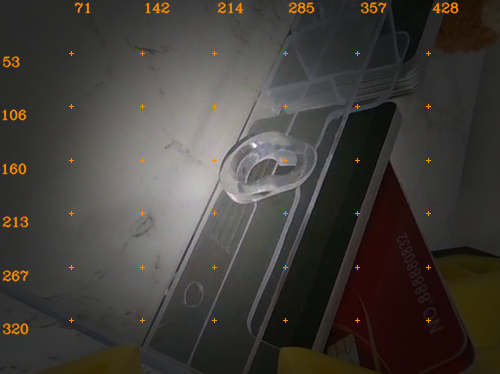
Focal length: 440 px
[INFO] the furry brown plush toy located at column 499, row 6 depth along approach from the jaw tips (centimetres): 34.3
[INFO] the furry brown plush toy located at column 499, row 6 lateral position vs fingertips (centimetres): right by 23.6
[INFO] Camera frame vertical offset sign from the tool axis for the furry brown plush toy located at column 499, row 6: up
